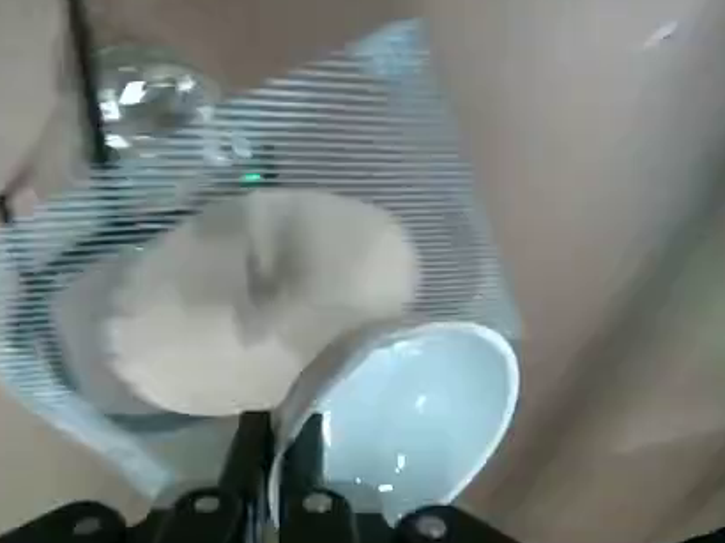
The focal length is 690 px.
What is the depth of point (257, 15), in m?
0.27
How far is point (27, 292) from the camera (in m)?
0.16
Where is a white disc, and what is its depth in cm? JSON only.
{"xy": [255, 296], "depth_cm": 17.4}
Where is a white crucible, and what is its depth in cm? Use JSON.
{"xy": [421, 402], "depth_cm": 15.8}
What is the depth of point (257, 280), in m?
0.17
